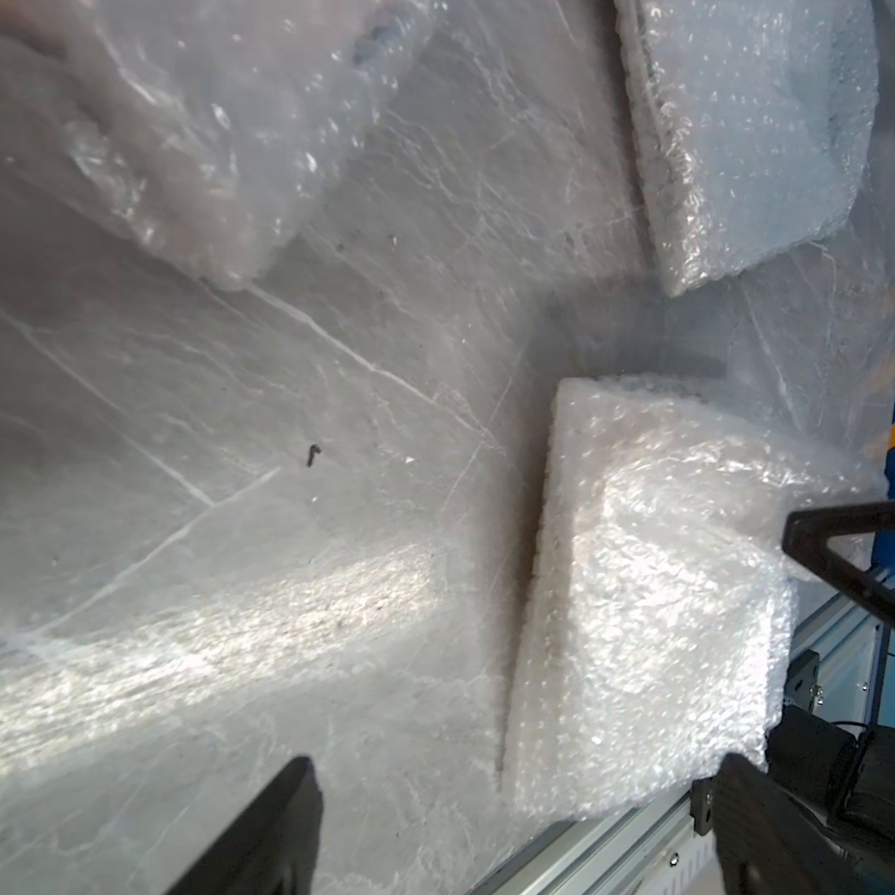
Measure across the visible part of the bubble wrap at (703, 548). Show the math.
True span ≈ 16.9 cm
Opposite edges: (668, 787), (725, 409)
Span in pixels = sqrt((725 - 668)^2 + (787 - 409)^2) = 382 px
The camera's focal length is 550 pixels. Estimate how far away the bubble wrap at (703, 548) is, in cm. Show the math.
Depth = focal length * true span / span in pixels = 550 * 16.9 / 382 = 24.3 cm
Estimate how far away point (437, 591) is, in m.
0.217
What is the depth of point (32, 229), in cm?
12.4
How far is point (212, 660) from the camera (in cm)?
16.6
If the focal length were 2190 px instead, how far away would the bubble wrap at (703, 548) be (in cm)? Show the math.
Depth = focal length * true span / span in pixels = 2190 * 16.9 / 382 = 96.9 cm
